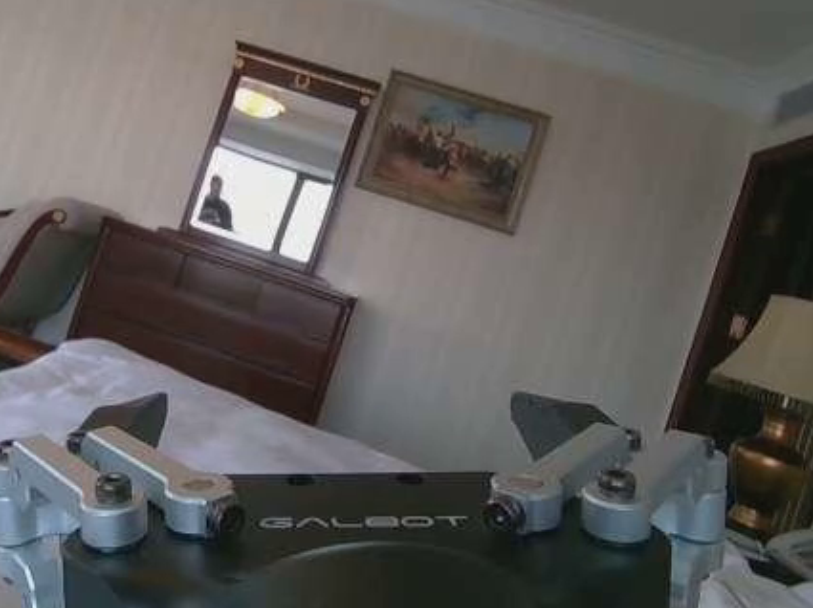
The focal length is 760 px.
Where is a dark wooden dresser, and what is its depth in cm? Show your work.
Pixel: (251, 329)
Opposite edges: (88, 275), (335, 359)
Apparent size = √((335 - 88)² + (359 - 275)²) = 261 px
Physical size ≈ 111.9 cm
Depth = focal length × physical size / apparent size = 760 × 111.9 / 261 = 325.8 cm
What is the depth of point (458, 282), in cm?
359.7
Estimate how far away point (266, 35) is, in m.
3.736
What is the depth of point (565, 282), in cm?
355.3
